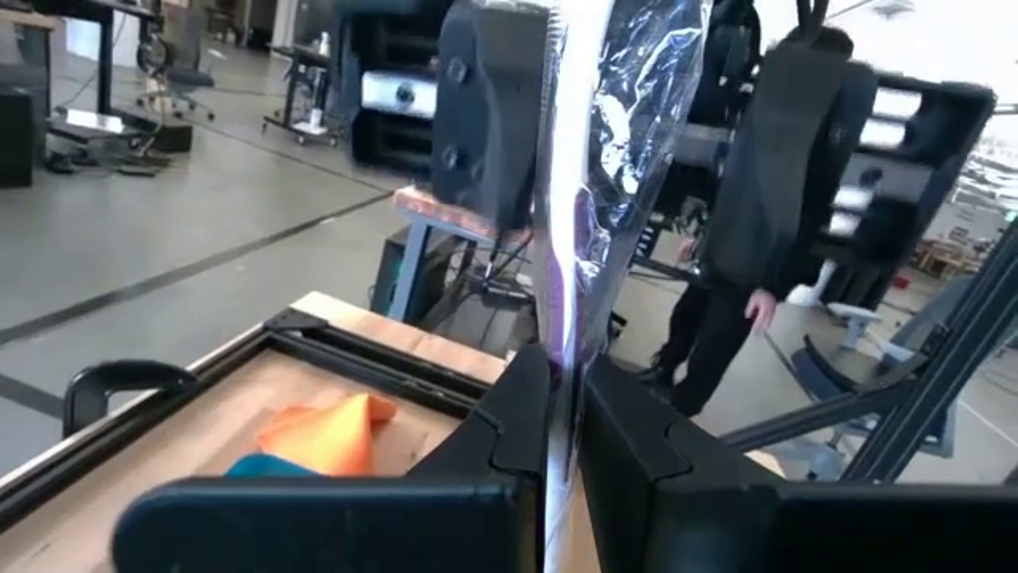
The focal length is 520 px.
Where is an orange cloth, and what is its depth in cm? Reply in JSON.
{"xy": [315, 436], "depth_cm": 45.4}
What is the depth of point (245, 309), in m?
2.316
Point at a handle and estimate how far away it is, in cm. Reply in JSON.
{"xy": [107, 379], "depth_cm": 46.7}
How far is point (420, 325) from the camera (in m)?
2.193
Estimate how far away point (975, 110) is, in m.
0.140
